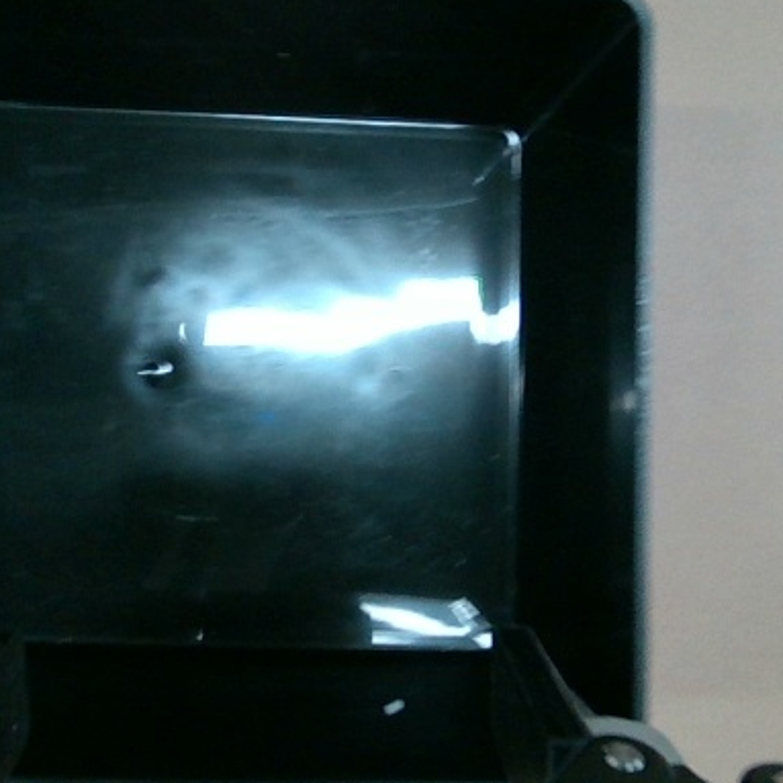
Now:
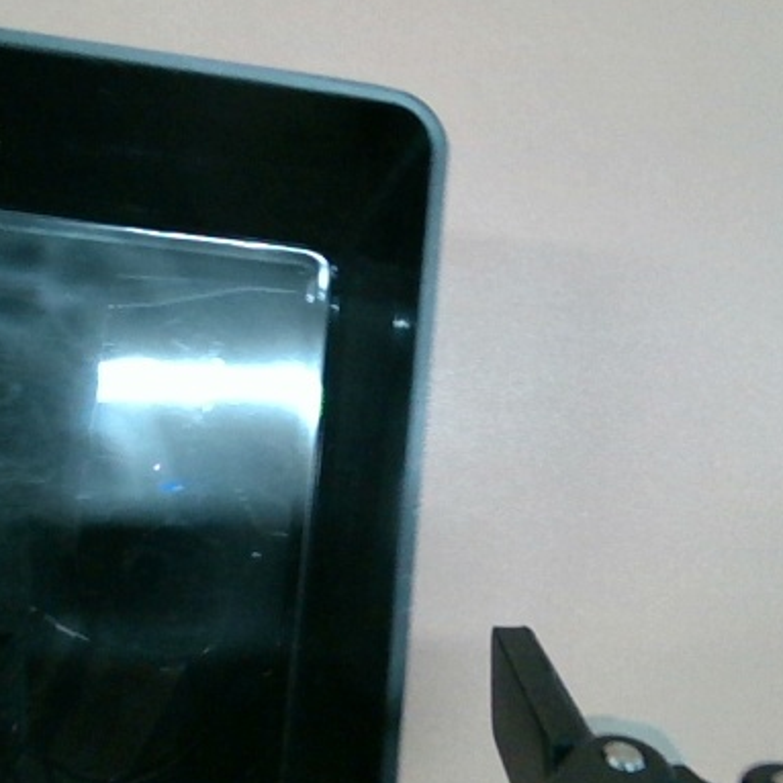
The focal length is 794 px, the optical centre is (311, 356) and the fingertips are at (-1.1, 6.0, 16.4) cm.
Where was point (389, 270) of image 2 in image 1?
[596, 145]
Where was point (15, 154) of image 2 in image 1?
[296, 65]
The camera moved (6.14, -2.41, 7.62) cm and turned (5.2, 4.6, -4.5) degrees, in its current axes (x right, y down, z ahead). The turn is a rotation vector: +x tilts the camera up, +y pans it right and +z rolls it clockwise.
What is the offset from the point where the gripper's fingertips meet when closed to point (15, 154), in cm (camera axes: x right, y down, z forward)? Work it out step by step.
Match in image 1: (296, 65)
Lens distortion: small
With the camera's turn undone = (296, 65) rotated by (-5.2, -4.6, 4.5) degrees = (253, 141)
Shift in x = 253 - 15 = 238 px
Pixels from centre = 253 - 311 = -58 px
Depth = (focal length * move right - pixels from centre * move ahead) / shift = (794 * 6.14 - (-58) * 7.62) / 238 = (4875.16 - (-441.96)) / 238 = 5317.12 / 238 = 22.3 cm
Right of the camera = (x - centre x) * depth / focal length = (15 - 311) * 22.3 / 794 = -8.3 cm
Down from the camera = (y - centre y) * depth / focal length = (154 - 356) * 22.3 / 794 = -5.7 cm
From the fingertips = (right, down, depth) - fingertips = (-8.3, -5.7, 22.3) - (-1.1, 6.0, 16.4) = (-7.2, -11.7, 5.9) cm
Would closing now pinch that exact spot? no
